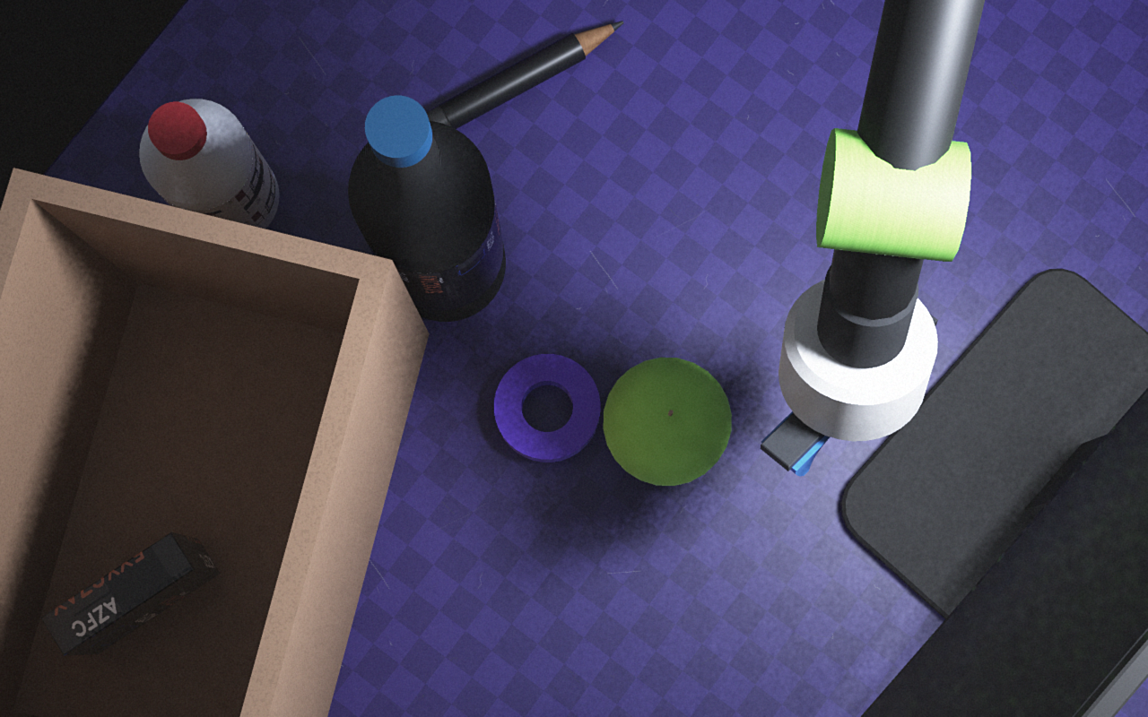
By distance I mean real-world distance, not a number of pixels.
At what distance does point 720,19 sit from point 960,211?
0.445 m

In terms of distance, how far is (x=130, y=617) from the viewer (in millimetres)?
1008

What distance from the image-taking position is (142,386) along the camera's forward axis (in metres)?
1.083

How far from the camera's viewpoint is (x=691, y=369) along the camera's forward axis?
1.028 metres

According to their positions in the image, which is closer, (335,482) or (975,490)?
(335,482)

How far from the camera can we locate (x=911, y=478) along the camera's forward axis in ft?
3.497

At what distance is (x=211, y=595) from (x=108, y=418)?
5.09 inches

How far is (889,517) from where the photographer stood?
1.062 metres

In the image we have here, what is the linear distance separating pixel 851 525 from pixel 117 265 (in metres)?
0.474

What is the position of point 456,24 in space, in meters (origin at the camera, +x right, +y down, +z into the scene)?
(-0.076, -0.217, 1.123)

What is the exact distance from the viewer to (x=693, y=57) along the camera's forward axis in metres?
1.119

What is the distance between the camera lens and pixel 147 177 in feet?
3.267

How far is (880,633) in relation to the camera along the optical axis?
106.1cm

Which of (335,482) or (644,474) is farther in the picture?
(644,474)

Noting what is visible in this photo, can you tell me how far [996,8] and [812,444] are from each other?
407 mm

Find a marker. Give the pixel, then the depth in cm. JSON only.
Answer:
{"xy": [519, 77], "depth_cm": 109.8}

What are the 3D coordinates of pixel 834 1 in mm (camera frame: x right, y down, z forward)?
(170, -233, 1125)

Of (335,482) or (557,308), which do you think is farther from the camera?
(557,308)
